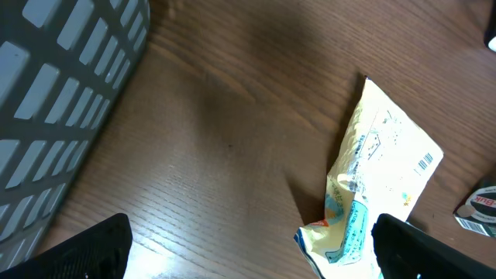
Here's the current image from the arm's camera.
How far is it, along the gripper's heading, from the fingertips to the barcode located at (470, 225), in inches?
Moving straight along its axis, the tool tip reaches the level of the barcode located at (470, 225) after 6.3 in.
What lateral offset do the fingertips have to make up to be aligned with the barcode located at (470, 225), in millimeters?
The horizontal offset in the image from the tool tip to the barcode located at (470, 225) is 273 mm to the right.
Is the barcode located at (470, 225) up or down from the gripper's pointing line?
In the gripper's own frame, pointing straight at the barcode located at (470, 225) requires the gripper to move down.
